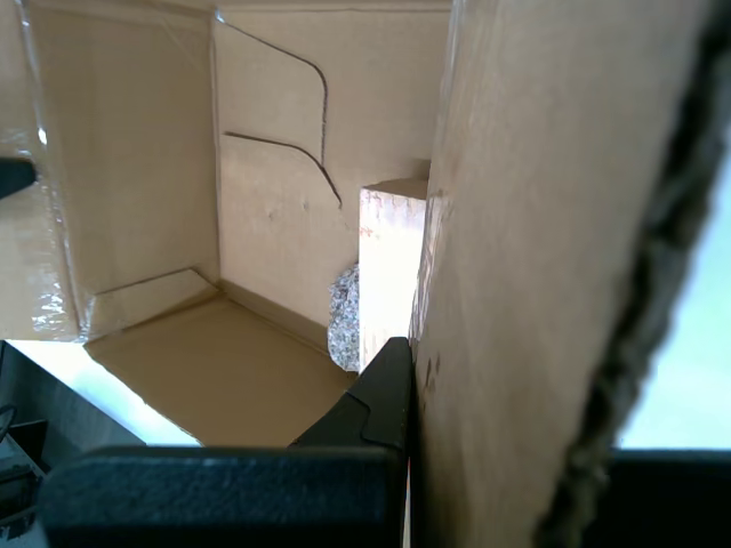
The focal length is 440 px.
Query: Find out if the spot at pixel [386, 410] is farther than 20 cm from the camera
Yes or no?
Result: No
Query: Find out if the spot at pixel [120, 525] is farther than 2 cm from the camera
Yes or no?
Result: Yes
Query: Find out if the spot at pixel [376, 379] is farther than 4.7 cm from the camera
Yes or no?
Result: Yes
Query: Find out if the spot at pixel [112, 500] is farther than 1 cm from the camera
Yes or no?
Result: Yes
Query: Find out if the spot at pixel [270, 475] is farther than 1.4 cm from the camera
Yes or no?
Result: Yes
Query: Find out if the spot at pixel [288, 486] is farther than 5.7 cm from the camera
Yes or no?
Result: No
